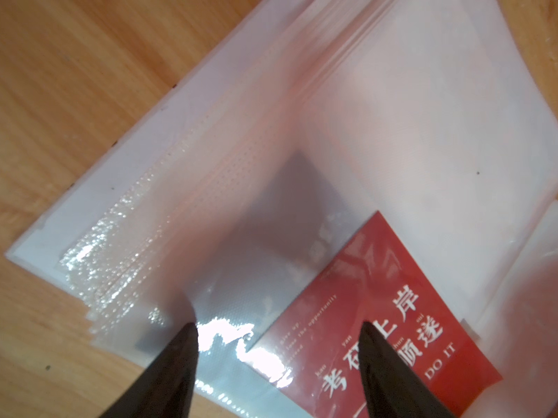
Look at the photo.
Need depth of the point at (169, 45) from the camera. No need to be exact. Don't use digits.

Ten centimetres

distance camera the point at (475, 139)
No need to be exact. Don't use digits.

Fourteen centimetres

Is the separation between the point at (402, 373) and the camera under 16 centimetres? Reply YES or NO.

YES

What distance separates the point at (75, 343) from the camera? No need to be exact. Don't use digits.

Eleven centimetres

